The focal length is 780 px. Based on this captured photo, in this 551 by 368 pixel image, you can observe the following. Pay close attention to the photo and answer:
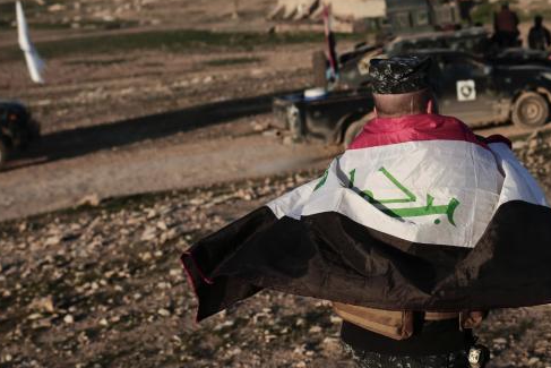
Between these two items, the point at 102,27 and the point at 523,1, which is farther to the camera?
the point at 102,27

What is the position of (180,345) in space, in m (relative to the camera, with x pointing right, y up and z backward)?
(-0.79, -1.37, -6.82)

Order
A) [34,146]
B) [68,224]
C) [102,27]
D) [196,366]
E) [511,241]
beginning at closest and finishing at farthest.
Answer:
[511,241]
[196,366]
[68,224]
[34,146]
[102,27]

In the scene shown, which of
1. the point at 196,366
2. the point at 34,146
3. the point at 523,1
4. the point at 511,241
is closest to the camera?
the point at 511,241

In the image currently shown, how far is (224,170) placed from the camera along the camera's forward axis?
43.3ft

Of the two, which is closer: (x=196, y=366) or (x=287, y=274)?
(x=287, y=274)

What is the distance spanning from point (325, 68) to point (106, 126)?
20.4ft

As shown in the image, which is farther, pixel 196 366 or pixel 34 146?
pixel 34 146

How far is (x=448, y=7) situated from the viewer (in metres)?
17.2

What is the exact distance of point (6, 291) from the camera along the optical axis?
8790mm

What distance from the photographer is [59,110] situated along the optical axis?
21230 millimetres

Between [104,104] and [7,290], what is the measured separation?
13159 millimetres

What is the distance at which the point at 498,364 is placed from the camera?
5466mm

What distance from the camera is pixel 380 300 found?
2.93 meters

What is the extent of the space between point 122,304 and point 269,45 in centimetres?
2764

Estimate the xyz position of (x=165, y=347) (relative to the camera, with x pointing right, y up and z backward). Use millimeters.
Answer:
(-917, -1378, -6851)

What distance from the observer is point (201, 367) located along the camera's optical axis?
6341 mm

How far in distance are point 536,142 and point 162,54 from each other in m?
24.5

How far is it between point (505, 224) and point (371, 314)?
0.64 m

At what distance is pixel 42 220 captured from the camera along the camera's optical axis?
11.7m

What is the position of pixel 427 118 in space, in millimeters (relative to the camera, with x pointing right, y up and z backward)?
(617, 267, -3127)

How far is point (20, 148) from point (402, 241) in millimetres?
13415

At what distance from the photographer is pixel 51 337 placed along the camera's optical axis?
7.41 meters
